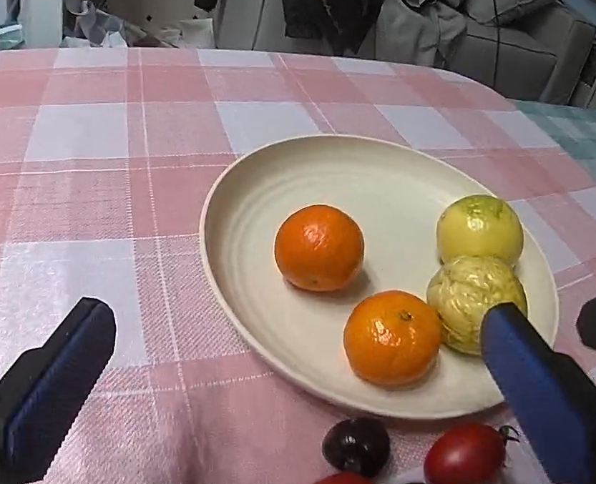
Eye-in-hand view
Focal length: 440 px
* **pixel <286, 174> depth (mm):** 270
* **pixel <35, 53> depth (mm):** 348
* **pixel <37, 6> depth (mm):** 907
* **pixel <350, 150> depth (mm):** 288
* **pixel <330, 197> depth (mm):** 271
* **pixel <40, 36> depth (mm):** 973
